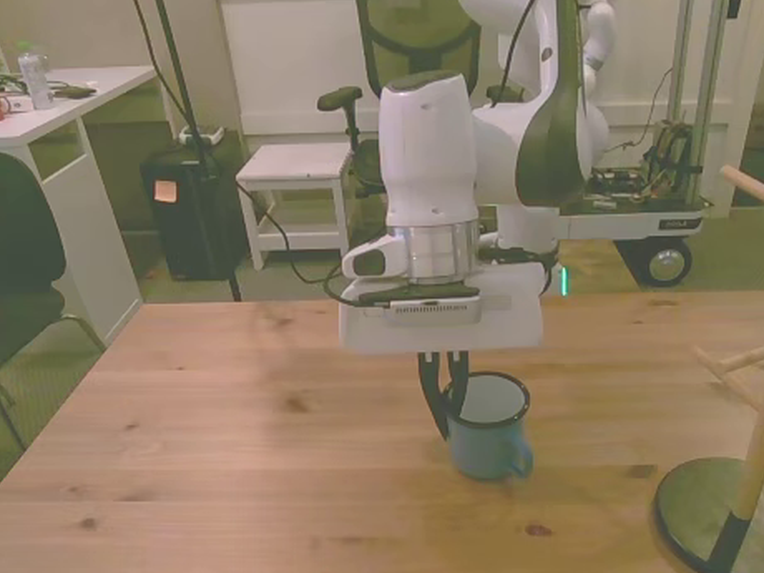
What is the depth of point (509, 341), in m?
0.63
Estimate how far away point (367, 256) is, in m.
0.60
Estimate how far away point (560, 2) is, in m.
0.64
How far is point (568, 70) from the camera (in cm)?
61.8
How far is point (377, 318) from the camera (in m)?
0.63
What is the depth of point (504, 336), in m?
0.62
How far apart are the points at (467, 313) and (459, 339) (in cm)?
2.8
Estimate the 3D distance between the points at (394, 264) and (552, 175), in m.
0.17
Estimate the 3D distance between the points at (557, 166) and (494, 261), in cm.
10.3
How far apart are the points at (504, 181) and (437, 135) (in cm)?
9.5
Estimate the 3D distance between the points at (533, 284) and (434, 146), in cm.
15.6
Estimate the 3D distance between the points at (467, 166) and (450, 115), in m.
0.05
